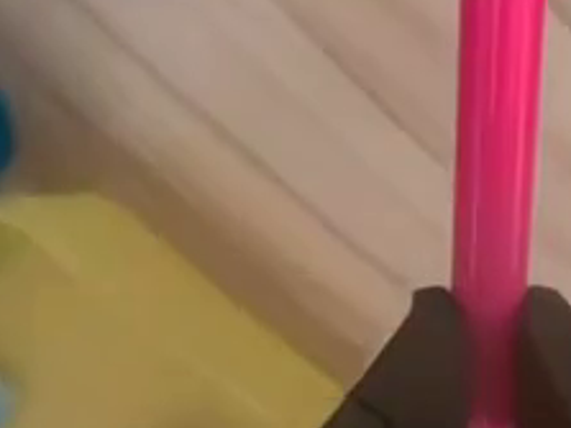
**Question:** Is the pink marker at (498, 55) or is point (280, 126) the farther one from the camera? Answer in a sentence.
**Answer:** I'd go with point (280, 126).

**Question:** Is point (160, 234) or is point (515, 124) the farther one from the camera? Answer in a sentence.
**Answer:** I'd go with point (160, 234).

**Question:** Tell me how far into the scene point (428, 255) sits, measured from the camera. Tell me briefly.
**Answer:** 254 millimetres or so.

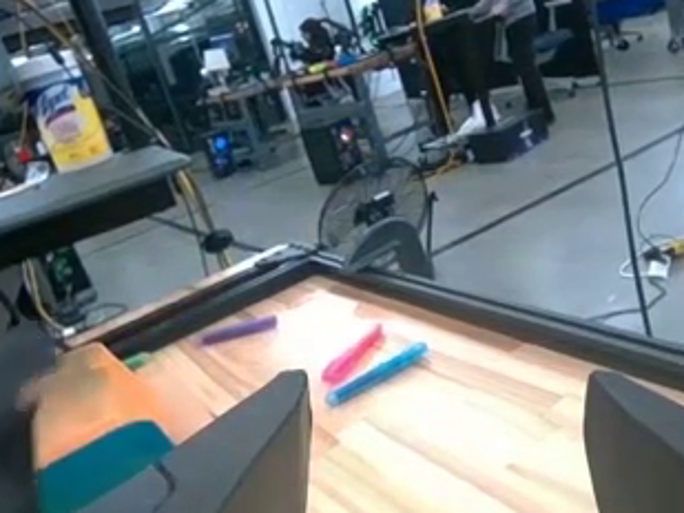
**Question:** Is point (397, 445) or is point (558, 135) the farther one from the camera? Answer in a sentence.
**Answer:** I'd go with point (558, 135).

**Question:** Is point (364, 377) or is point (463, 162) the farther one from the camera? Answer in a sentence.
**Answer:** I'd go with point (463, 162).

**Question:** Tell me how far into the scene point (198, 414) sits, measured from the camera. Tell me briefly.
**Answer:** 585 millimetres or so.

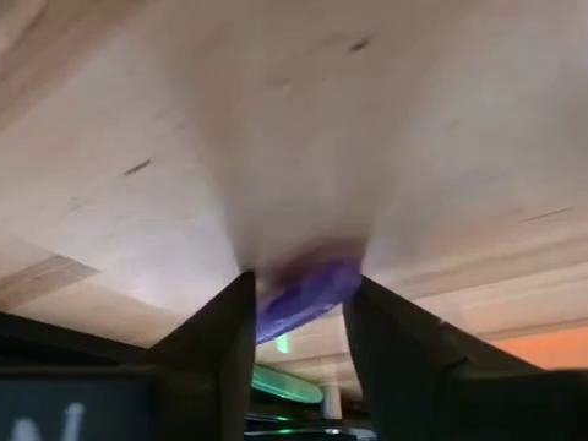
**Question:** Is the purple marker at (306, 292) or is point (275, 185) the farther one from the camera? Answer in a sentence.
**Answer:** I'd go with the purple marker at (306, 292).

**Question:** Is point (527, 254) or is point (134, 76) the farther one from the camera? Answer in a sentence.
**Answer:** I'd go with point (527, 254).

**Question:** Tell me how far into the scene point (321, 278) sits, measured from the camera. Tell me briefly.
**Answer:** 103 millimetres or so.

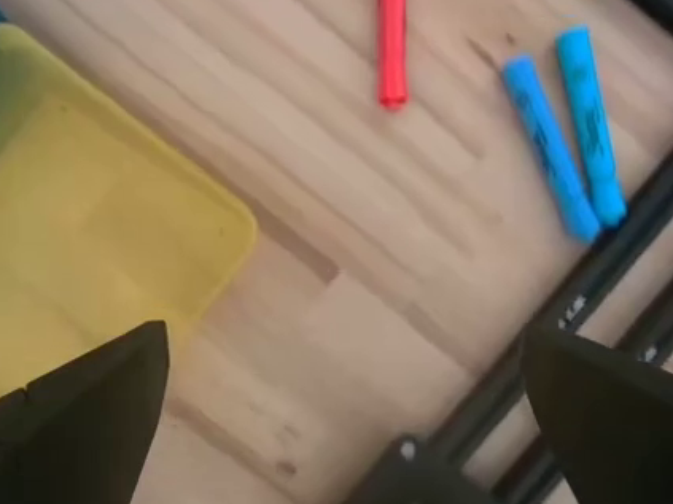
**Question:** Is point (659, 145) or is point (603, 404) the farther one from the camera? Answer in a sentence.
**Answer:** I'd go with point (659, 145).

**Question:** Tell me how far into the scene the blue markers at (589, 124) sits, measured from the camera. Tell me briefly.
**Answer:** 328 millimetres or so.

